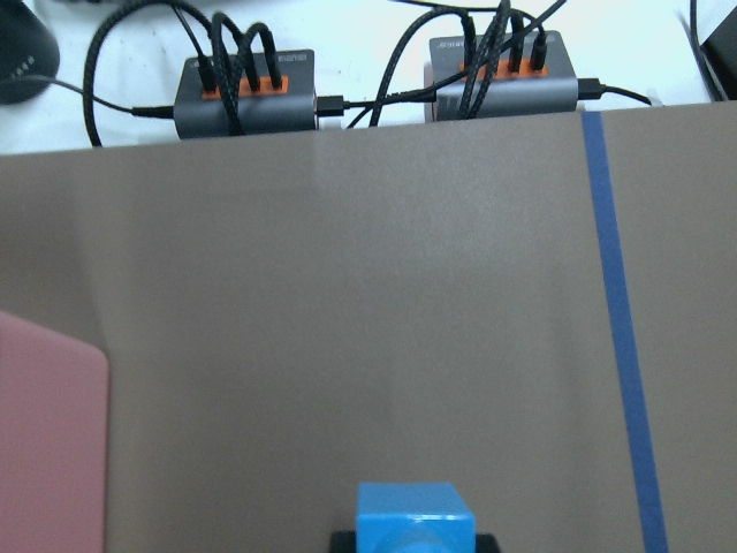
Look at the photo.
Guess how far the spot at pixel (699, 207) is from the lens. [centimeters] The z-distance from the camera to the spot at pixel (699, 207) is 25.8 centimeters.
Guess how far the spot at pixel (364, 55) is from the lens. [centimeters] The z-distance from the camera to the spot at pixel (364, 55) is 40.3 centimeters.
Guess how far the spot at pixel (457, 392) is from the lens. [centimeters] The z-distance from the camera to the spot at pixel (457, 392) is 24.1 centimeters.
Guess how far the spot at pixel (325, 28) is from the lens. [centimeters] The z-distance from the camera to the spot at pixel (325, 28) is 41.0 centimeters.
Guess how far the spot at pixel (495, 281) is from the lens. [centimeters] The z-distance from the camera to the spot at pixel (495, 281) is 25.2 centimeters.
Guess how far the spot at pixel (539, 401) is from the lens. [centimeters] The z-distance from the camera to the spot at pixel (539, 401) is 23.9 centimeters.
